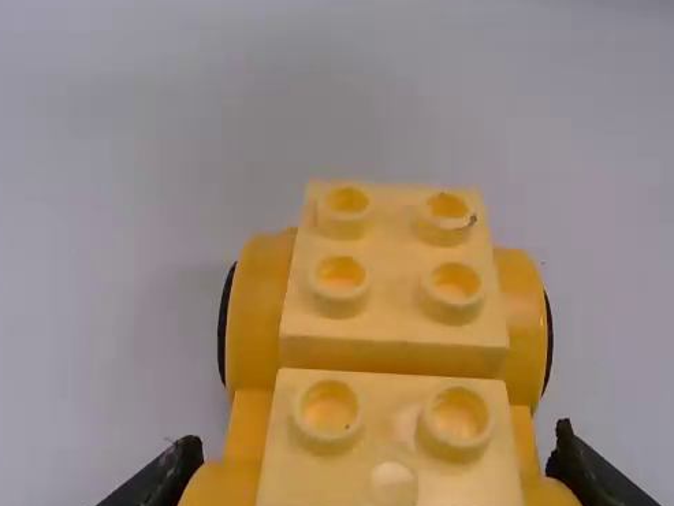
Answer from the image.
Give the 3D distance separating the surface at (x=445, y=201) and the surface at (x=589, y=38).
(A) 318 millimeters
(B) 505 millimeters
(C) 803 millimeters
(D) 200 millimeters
D

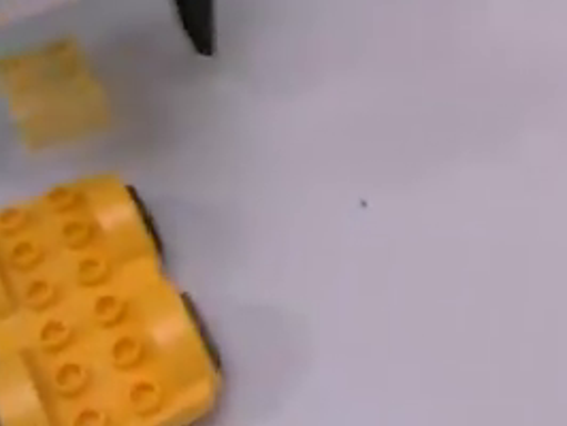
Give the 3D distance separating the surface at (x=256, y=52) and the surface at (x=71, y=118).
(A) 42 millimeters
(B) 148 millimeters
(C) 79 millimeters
C

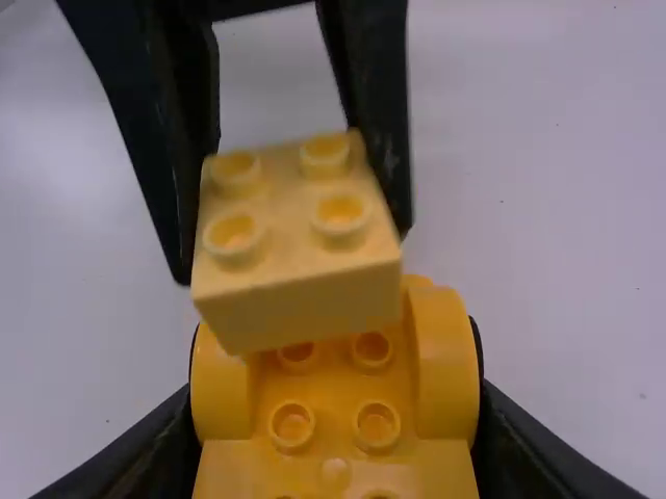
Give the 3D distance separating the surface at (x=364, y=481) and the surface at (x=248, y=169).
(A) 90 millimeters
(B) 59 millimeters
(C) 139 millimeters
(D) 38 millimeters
B

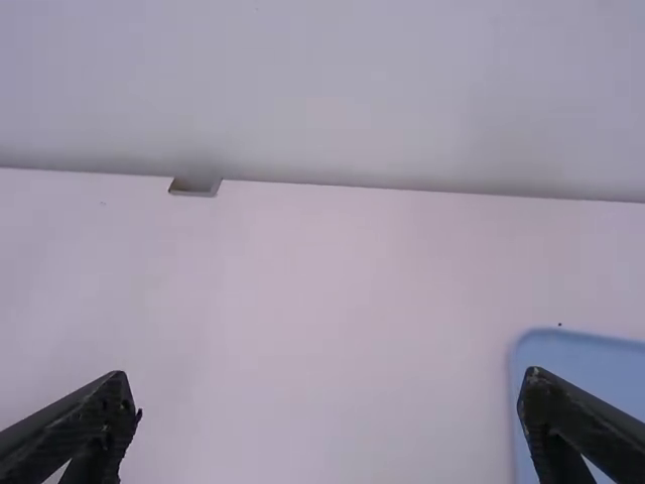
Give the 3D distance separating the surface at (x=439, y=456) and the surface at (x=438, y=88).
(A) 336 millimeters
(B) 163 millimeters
A

